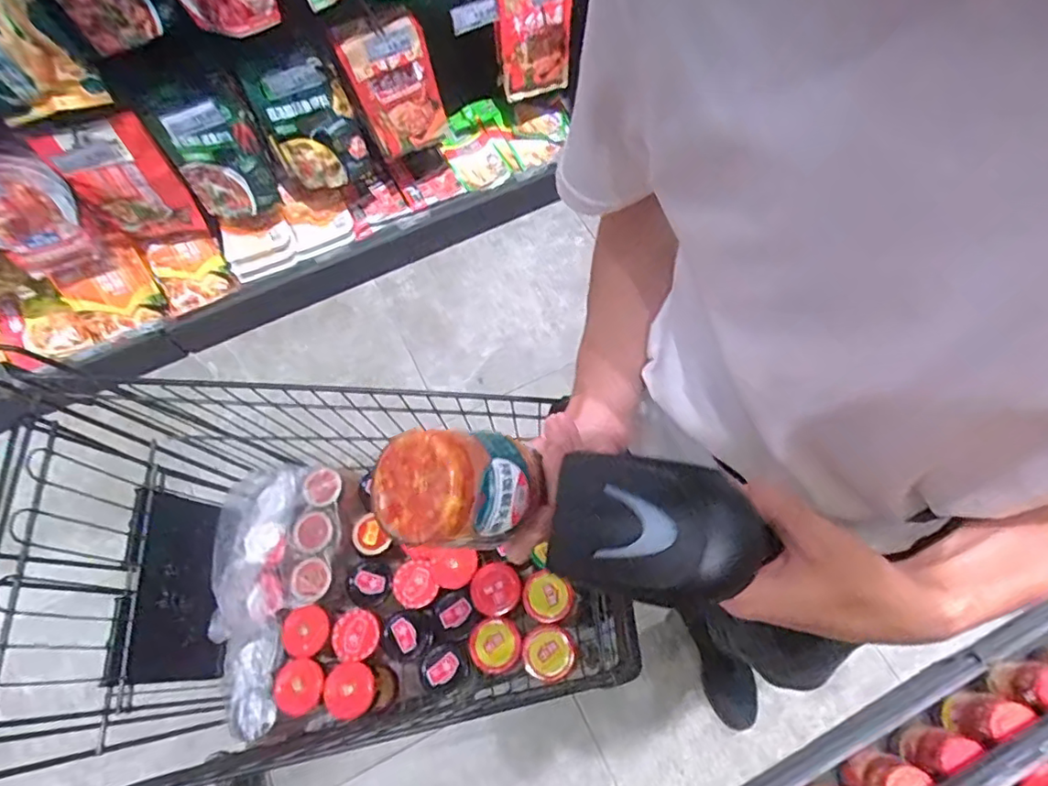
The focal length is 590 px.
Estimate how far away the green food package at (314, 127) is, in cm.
123.5
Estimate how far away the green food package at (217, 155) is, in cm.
118.5
